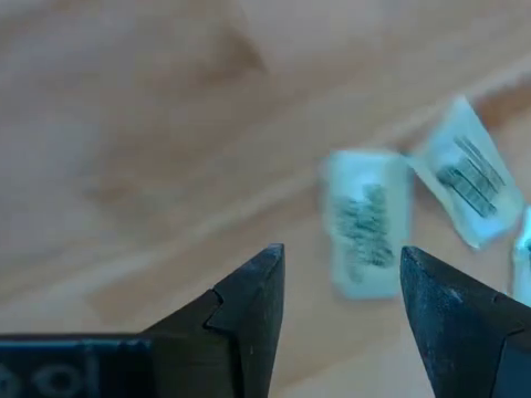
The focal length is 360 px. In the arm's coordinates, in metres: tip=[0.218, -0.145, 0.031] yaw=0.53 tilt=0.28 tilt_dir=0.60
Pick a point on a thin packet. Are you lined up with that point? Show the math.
Thin packet: pixel (367, 176)
Where the gripper would land: (313, 219)
Offset right in the image ~ 0.022 m
Offset up in the image ~ 0.017 m
Image right, in the arm's axes = (cos(yaw), sin(yaw)) = (cos(0.53), sin(0.53)) = (0.863, 0.506)
Image up, in the arm's axes = (-sin(yaw), cos(yaw)) = (-0.506, 0.863)
Move = offset right * image right + offset up * image up = 0.022 * (0.863, 0.506) + 0.017 * (-0.506, 0.863) = (0.010, 0.026) m
Target = tip + move = (0.218, -0.145) + (0.010, 0.026) = (0.228, -0.119) m
Length of the move = sqrt(0.010**2 + 0.026**2) = 0.028 m
Lined up (within 0.02 m)? 0.028 >= 0.02, so no
